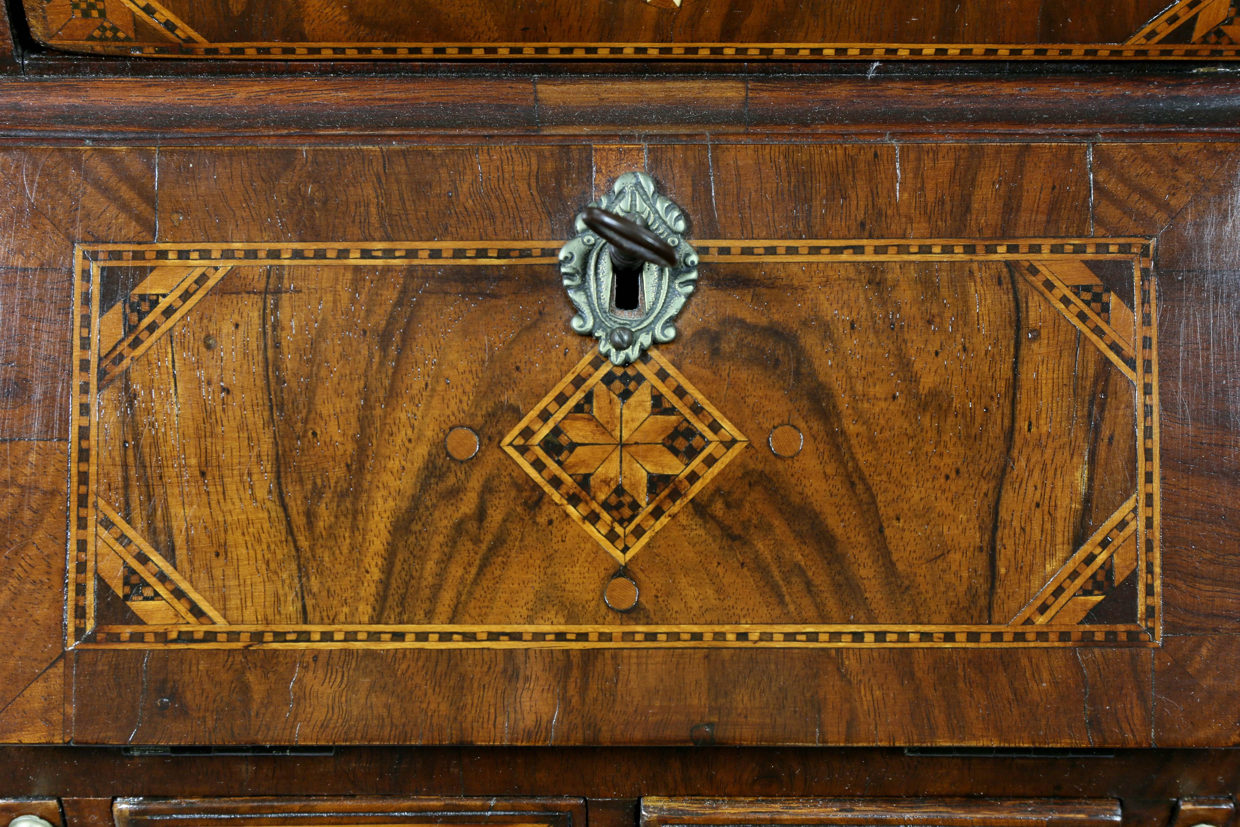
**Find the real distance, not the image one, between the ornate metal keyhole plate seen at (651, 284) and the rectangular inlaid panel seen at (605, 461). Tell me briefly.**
Around 2.1 inches.

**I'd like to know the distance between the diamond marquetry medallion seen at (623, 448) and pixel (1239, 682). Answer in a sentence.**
The distance is about 7.6 inches.

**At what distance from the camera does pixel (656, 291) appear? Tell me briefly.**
Depth: 11.1 inches.

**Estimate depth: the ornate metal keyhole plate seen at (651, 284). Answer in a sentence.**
I'd say 11.1 inches.

